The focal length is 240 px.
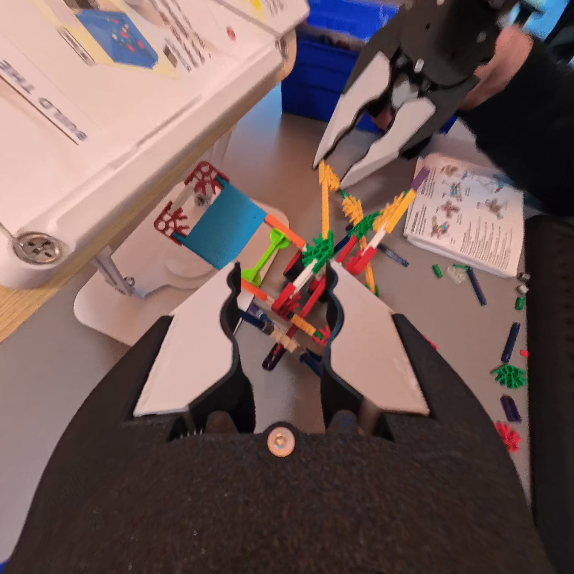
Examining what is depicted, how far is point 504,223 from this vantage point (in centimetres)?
33.2

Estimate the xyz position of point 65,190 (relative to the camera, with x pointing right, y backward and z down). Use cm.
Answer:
(-9.3, -10.1, -4.0)

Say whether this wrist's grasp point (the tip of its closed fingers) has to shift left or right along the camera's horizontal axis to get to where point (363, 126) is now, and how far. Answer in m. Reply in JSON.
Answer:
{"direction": "right", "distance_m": 0.134}

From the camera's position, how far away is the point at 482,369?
260 mm

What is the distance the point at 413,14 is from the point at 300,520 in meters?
0.312

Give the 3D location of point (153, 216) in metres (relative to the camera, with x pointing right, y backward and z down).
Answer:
(-0.169, -0.304, -0.089)

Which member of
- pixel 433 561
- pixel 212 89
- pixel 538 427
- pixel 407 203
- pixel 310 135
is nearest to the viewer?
pixel 433 561

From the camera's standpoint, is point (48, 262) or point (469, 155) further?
point (469, 155)

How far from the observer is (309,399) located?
23.3 centimetres

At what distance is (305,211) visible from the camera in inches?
13.21

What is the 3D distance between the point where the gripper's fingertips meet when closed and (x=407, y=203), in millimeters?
110

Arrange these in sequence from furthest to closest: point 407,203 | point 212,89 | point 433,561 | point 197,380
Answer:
point 407,203
point 212,89
point 197,380
point 433,561

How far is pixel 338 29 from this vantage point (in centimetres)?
45.8

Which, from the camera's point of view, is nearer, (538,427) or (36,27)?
(36,27)

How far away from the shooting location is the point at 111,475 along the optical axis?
49mm

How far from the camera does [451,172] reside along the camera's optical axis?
37.8 cm

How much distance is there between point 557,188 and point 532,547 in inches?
18.76

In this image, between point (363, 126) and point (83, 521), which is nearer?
point (83, 521)

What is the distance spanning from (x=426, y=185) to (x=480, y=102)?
0.358 ft

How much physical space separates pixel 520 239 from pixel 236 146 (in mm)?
426

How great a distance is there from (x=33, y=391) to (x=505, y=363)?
47.0 cm

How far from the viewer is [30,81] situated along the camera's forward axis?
0.095 meters

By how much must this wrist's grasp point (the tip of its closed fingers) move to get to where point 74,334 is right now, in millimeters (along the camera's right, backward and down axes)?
(-211, -88, 62)

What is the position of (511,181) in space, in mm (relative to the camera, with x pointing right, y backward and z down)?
(341, -366, -161)

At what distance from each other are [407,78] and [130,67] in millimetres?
226

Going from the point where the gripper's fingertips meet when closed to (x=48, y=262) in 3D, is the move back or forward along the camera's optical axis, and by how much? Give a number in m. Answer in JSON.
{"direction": "back", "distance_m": 0.068}

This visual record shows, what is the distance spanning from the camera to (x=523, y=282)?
1.036 feet
